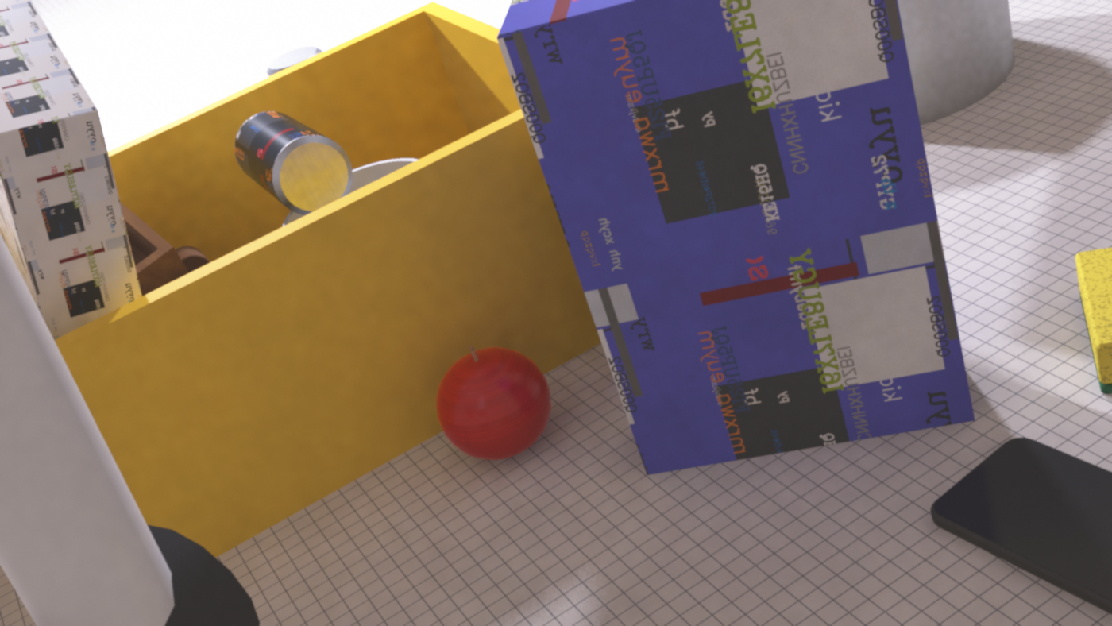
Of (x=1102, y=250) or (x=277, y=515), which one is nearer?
(x=1102, y=250)

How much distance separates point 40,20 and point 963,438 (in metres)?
0.587

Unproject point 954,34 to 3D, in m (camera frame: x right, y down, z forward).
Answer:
(0.294, -0.205, 1.012)

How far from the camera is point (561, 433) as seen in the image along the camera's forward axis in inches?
33.32

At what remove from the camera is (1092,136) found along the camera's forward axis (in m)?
0.953

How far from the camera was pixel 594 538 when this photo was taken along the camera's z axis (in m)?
0.754

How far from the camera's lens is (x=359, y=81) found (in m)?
1.083

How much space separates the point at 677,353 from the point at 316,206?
0.287 metres

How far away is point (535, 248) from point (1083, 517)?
1.220 ft

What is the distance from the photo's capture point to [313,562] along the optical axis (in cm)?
81.3

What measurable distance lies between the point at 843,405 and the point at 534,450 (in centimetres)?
19.8

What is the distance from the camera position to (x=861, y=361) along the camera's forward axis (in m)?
0.727

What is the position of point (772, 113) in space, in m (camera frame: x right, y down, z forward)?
(0.103, -0.095, 0.656)

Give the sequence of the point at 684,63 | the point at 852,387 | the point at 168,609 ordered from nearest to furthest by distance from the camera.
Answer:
the point at 168,609 < the point at 684,63 < the point at 852,387

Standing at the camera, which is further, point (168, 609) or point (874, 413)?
point (874, 413)

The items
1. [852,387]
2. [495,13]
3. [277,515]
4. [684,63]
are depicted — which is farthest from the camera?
[495,13]

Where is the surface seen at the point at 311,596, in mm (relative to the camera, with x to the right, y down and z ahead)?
(-140, 162, 786)

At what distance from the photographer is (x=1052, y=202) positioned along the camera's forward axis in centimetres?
89.7

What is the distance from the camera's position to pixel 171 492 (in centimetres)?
81.8

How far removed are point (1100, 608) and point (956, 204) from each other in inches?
15.09

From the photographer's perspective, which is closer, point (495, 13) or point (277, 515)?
point (277, 515)

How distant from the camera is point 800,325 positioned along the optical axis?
719 millimetres

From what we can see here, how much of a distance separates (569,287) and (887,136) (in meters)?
0.289
